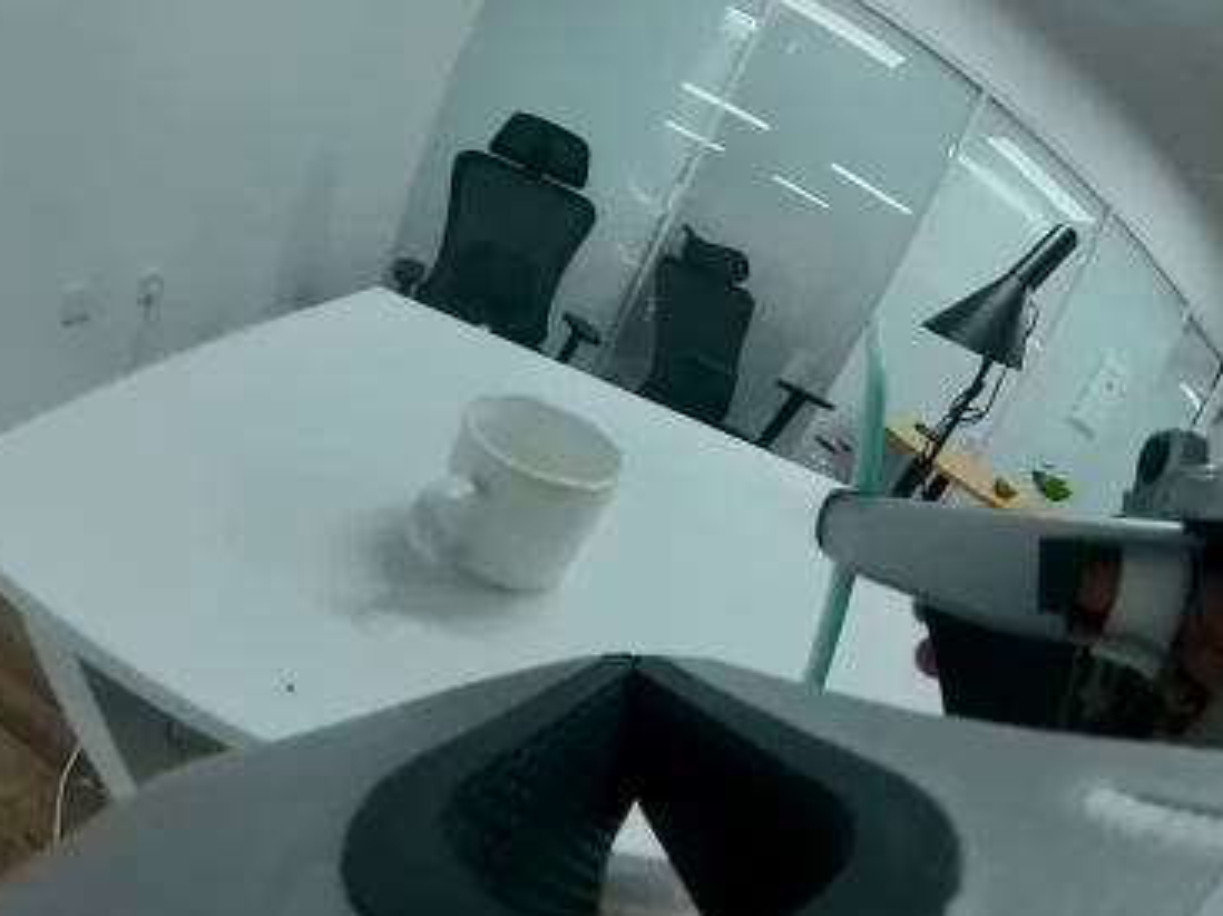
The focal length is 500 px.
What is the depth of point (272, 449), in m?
0.287
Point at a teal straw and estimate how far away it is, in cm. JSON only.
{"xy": [873, 386], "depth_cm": 16.4}
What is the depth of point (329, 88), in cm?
144.5
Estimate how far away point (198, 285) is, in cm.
125.9
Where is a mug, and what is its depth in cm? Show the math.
Location: (519, 506)
Edge pixels: (453, 462), (590, 531)
Span in pixels = √((590 − 453)² + (531 − 462)²) = 153 px
True span ≈ 8.0 cm
Distance from the camera = focal length × true span ÷ span in pixels = 500 × 8.0 ÷ 153 = 26.1 cm
